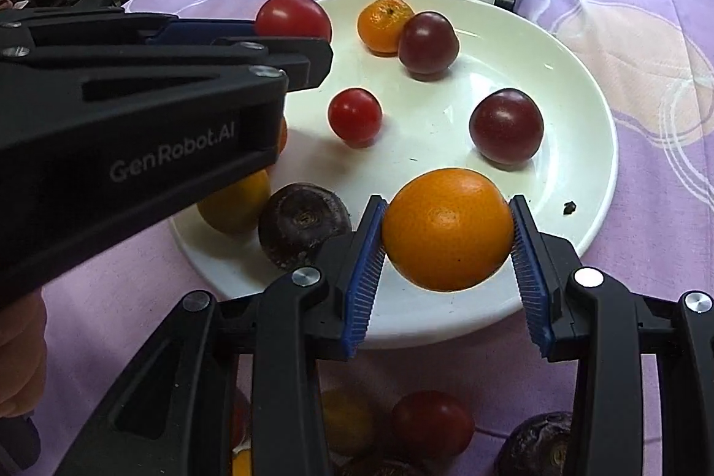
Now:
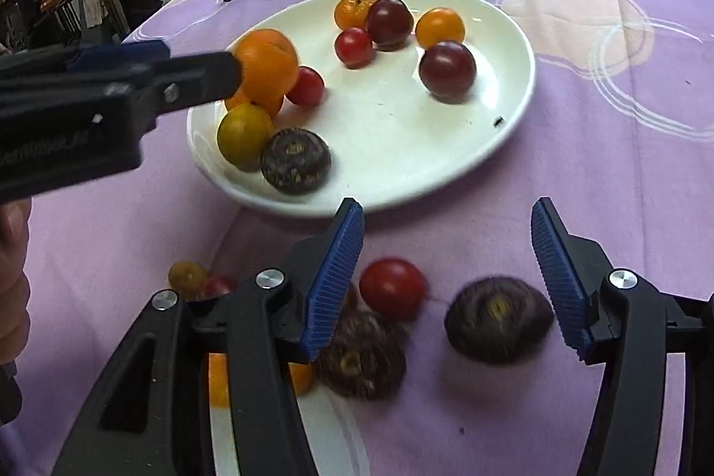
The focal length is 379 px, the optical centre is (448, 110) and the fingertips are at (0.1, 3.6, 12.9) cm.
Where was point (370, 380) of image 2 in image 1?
out of view
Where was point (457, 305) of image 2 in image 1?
[514, 449]
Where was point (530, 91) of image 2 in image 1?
[615, 177]
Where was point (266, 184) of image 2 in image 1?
[263, 259]
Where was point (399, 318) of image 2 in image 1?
[437, 452]
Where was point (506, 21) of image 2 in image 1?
[575, 65]
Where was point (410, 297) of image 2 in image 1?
[455, 435]
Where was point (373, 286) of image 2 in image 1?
[411, 425]
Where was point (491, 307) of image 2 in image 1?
[553, 455]
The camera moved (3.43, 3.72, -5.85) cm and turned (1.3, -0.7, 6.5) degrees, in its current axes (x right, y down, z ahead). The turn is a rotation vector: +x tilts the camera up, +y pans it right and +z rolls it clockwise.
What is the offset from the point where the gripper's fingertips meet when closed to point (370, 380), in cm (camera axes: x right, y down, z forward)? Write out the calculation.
In image 1: out of view, so can't triangulate
Estimated depth ≈ 12.4 cm
Right of the camera ≈ -3.2 cm
Down from the camera ≈ 11.0 cm
Offset = (right, down, depth) - fingertips = (-3.2, 11.0, 12.4) - (0.1, 3.6, 12.9) = (-3.3, 7.4, -0.5) cm
Between the fingers? no
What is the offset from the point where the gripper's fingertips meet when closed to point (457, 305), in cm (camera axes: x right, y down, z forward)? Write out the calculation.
In image 1: (514, 449)
Lens distortion: too large to triangulate
Estimated depth ≈ 14.8 cm
Right of the camera ≈ 0.4 cm
Down from the camera ≈ 8.4 cm
Offset = (right, down, depth) - fingertips = (0.4, 8.4, 14.8) - (0.1, 3.6, 12.9) = (0.3, 4.8, 1.9) cm
Between the fingers? no
